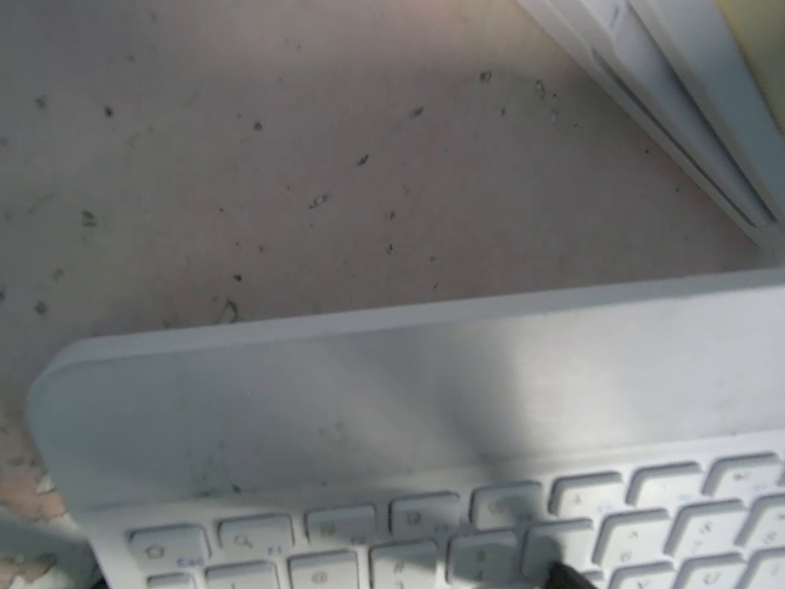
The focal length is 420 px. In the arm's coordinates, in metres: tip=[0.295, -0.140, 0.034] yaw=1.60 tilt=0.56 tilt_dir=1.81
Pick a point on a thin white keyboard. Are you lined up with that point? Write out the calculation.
Thin white keyboard: at (770, 546)
Going straight down, the gripper lands at: (339, 571)
Error right in the picture ~ 0.076 m
Error up in the picture ~ 0.010 m
Picture right, in the arm's axes = (cos(yaw), sin(yaw)) = (cos(1.60), sin(1.60)) = (-0.029, 1.000)
Picture up, in the arm's axes = (-sin(yaw), cos(yaw)) = (-1.000, -0.029)
Move = error right * picture right + error up * picture up = 0.076 * (-0.029, 1.000) + 0.010 * (-1.000, -0.029) = (-0.012, 0.076) m
Goal = tip + move = (0.295, -0.140) + (-0.012, 0.076) = (0.283, -0.064) m
Distance to move = sqrt((-0.012)**2 + 0.076**2) = 0.077 m
Lined up (within 0.02 m)? 0.077 >= 0.02, so no
